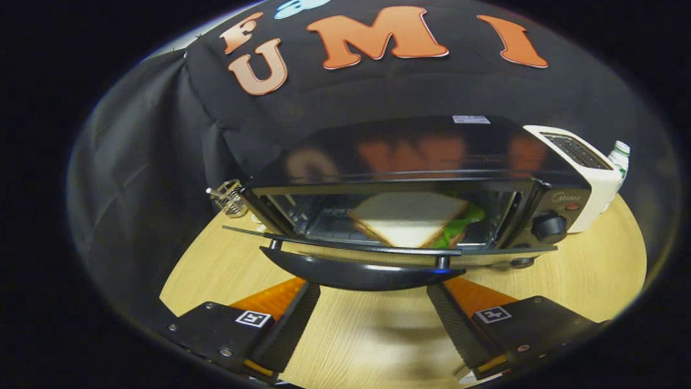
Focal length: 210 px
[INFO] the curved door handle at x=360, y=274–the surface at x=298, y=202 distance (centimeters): 25
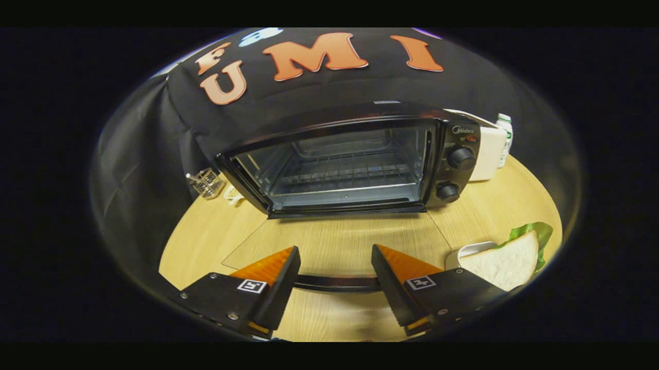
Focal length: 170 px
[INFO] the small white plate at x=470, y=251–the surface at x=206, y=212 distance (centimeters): 72
